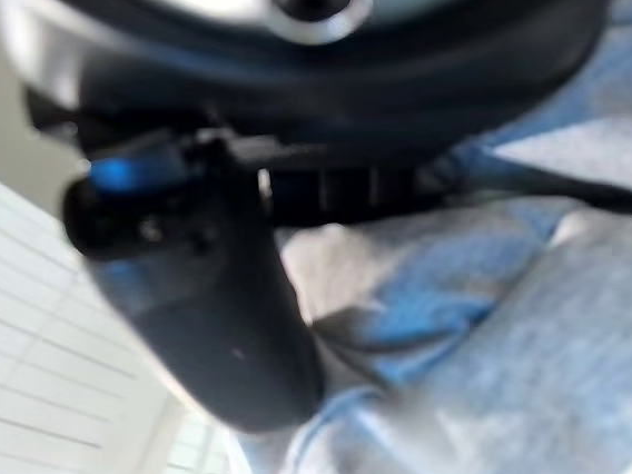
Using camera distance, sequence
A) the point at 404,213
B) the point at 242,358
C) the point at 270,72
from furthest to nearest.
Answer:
the point at 404,213, the point at 242,358, the point at 270,72

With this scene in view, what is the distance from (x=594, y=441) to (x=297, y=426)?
0.068 meters

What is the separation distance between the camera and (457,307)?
0.085 meters

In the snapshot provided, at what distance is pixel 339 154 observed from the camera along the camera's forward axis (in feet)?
0.202

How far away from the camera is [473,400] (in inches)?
3.08

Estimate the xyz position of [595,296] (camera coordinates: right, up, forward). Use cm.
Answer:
(6.2, -1.3, 7.3)

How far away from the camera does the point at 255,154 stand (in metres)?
0.059

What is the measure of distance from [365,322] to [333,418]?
0.027 metres

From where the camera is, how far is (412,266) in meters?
0.090

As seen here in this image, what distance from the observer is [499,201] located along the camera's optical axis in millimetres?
87

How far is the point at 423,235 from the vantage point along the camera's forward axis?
92mm

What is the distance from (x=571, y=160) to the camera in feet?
0.256

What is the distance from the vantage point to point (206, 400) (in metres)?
0.075

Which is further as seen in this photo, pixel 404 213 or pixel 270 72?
pixel 404 213

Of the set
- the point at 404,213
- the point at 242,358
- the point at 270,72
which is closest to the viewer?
the point at 270,72

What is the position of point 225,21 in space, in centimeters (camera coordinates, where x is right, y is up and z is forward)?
(-1.2, 2.8, 4.5)

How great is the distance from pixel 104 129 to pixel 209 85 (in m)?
0.018

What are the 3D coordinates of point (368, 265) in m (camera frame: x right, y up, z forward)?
(0.015, -0.008, 0.097)

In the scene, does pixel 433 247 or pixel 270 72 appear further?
pixel 433 247

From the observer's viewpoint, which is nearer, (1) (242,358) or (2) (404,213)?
(1) (242,358)

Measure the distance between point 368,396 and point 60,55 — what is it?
92mm

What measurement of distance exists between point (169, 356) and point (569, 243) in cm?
9.2

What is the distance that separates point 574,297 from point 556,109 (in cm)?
4.3
